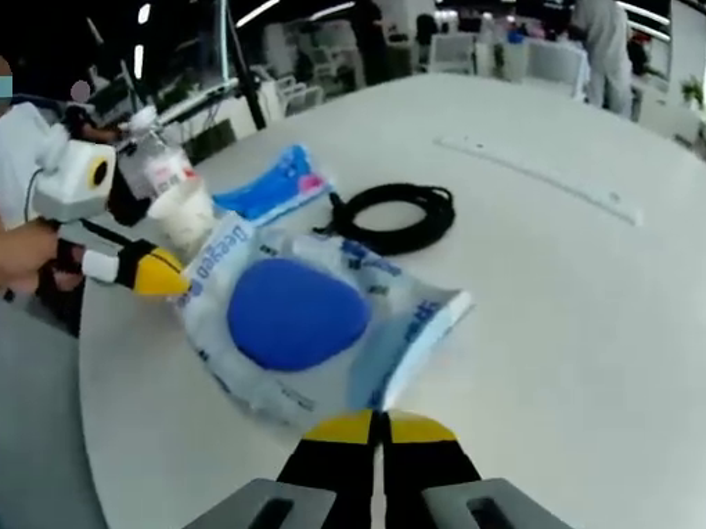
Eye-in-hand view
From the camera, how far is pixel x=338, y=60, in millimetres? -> Measured from the camera, pixel x=338, y=60 is 3356mm away.
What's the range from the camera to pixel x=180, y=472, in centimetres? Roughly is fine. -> The estimated depth of pixel x=180, y=472 from the camera is 14cm.
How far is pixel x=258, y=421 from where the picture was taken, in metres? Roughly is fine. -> The z-distance from the camera to pixel x=258, y=421 is 0.16m.
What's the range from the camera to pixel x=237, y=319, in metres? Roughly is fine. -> The z-distance from the camera to pixel x=237, y=319 is 0.20m.
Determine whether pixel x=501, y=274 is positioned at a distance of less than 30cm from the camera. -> yes
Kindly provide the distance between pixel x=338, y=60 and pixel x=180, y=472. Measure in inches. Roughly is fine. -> Going straight from pixel x=338, y=60 to pixel x=180, y=472 covers 173in.
